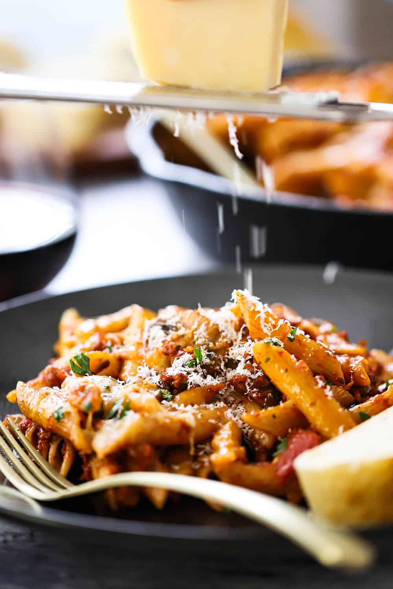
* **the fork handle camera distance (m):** 0.353
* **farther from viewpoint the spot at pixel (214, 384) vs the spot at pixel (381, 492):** spot at pixel (214, 384)
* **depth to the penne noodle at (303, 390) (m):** 0.433
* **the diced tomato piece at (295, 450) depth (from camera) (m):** 0.422
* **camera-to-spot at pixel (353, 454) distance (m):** 0.392
